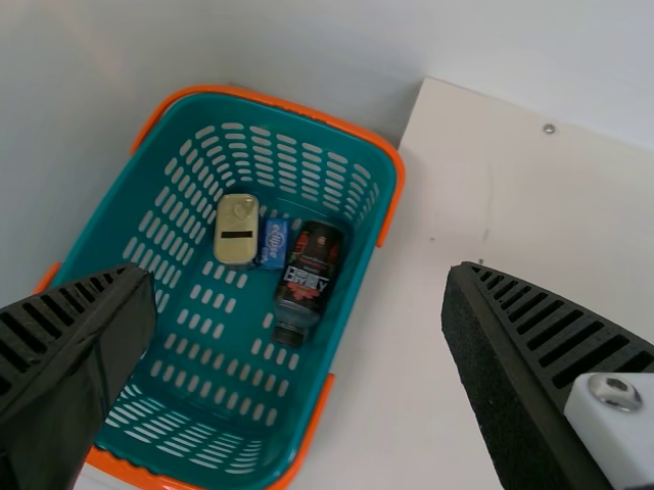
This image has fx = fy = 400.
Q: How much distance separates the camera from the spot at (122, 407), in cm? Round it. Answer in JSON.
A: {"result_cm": 41}
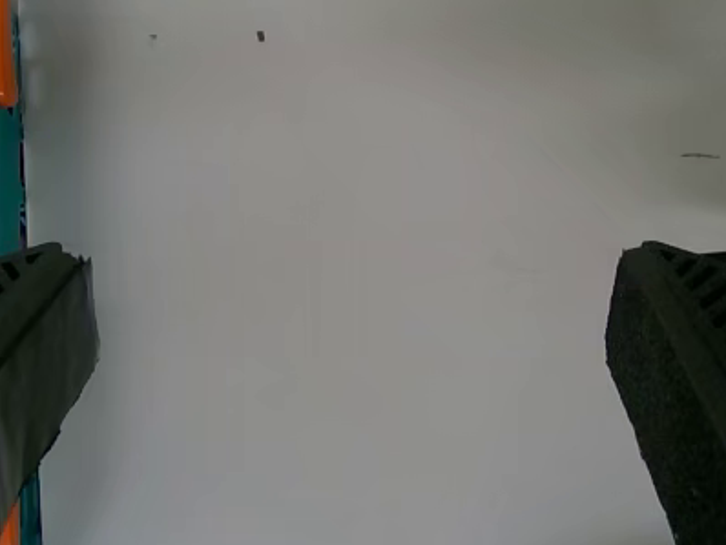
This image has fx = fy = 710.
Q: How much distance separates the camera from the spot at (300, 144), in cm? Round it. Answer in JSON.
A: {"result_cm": 38}
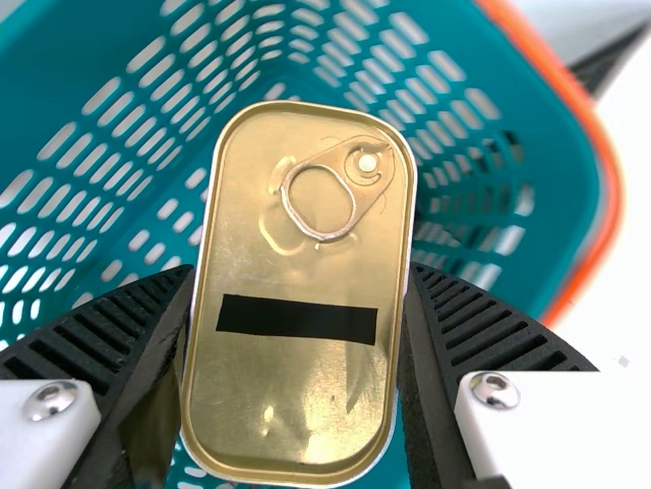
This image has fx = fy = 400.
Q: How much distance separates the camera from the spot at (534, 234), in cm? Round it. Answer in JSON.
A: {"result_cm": 23}
